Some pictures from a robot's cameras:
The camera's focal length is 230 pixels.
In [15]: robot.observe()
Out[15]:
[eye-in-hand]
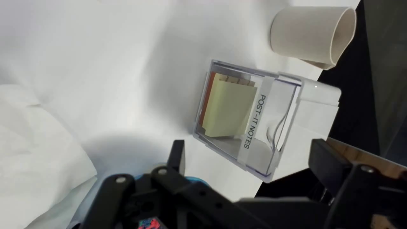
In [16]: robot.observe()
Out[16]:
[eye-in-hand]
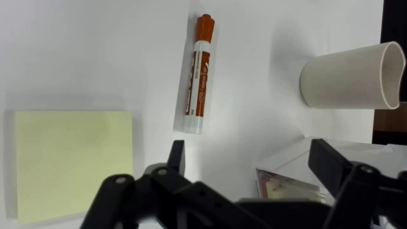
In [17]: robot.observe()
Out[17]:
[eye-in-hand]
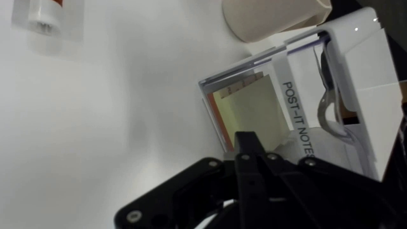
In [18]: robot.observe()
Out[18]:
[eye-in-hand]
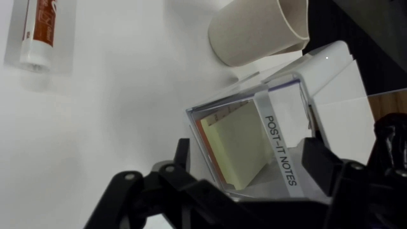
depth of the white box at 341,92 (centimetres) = 19.4
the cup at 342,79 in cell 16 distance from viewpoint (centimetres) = 28.7
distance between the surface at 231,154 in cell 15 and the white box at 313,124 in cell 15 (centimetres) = 10.3
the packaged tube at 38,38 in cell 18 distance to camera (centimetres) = 16.1
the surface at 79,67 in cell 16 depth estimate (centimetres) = 18.0
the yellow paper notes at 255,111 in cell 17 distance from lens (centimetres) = 23.9
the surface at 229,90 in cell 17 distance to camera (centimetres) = 22.1
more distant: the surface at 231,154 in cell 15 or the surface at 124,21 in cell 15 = surface at 231,154 in cell 15
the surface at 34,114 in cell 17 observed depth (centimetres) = 15.3
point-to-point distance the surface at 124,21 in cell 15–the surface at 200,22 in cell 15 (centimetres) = 9.8
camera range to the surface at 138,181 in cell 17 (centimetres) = 19.2
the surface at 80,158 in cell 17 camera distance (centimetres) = 16.7
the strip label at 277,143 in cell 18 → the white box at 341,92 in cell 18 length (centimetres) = 6.8
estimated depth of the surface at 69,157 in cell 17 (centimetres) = 16.3
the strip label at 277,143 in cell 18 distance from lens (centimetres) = 19.4
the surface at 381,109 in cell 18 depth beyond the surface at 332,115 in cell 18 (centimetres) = 133.8
